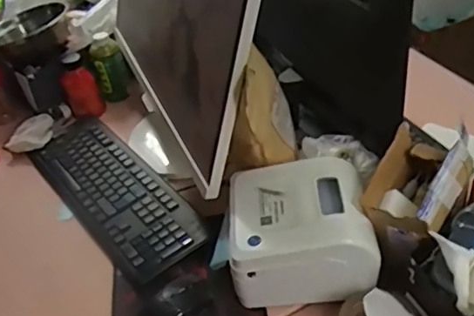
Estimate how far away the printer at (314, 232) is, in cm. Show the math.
Edge pixels: (228, 232), (375, 232)
Physical size ≈ 20.7 cm
Size in pixels = 375 − 228 = 147 px
Focal length ≈ 570 px
Depth = focal length × physical size ÷ size in pixels = 570 × 20.7 ÷ 147 = 80.3 cm
